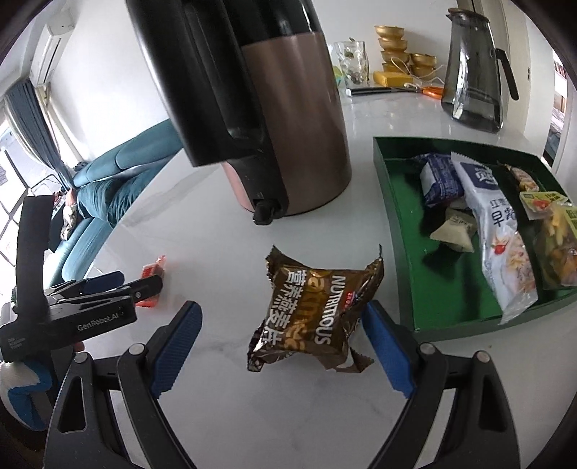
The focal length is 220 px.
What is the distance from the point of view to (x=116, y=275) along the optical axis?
0.671 ft

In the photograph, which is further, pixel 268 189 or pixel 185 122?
pixel 268 189

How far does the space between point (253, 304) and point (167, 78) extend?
0.167 meters

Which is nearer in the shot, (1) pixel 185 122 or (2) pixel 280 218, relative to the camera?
(1) pixel 185 122

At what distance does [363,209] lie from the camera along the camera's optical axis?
0.671ft

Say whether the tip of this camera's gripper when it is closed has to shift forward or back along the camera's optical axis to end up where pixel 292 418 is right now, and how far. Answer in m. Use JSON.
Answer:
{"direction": "back", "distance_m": 0.018}

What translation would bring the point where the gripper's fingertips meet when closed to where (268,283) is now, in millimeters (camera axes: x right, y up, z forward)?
(-12, 2, 52)

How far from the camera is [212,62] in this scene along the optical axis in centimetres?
9.7

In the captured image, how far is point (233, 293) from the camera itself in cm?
18.3

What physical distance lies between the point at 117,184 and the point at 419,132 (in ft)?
4.885

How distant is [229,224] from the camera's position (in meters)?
0.239

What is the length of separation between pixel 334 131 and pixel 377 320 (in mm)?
165

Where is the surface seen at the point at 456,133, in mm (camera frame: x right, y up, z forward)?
(296, 183, 254)

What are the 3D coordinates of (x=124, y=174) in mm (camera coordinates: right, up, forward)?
(-1002, 428, 1110)

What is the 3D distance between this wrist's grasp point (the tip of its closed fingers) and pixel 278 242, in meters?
0.084

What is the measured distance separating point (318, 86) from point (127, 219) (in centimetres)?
36.9

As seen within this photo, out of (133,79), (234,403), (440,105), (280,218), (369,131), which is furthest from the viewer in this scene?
(133,79)

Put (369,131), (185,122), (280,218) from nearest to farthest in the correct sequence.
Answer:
1. (185,122)
2. (280,218)
3. (369,131)

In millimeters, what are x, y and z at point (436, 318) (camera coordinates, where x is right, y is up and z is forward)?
(110, -55, 124)

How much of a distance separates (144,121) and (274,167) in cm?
143.1

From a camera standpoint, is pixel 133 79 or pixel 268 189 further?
pixel 133 79

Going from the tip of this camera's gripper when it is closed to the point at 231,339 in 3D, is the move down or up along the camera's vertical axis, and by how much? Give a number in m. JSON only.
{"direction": "down", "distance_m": 0.039}

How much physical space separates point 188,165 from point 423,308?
0.427m

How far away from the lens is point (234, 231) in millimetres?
230

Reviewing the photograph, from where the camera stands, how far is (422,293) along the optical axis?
0.454 feet

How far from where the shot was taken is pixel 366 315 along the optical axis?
0.346 feet

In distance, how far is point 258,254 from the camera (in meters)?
0.202
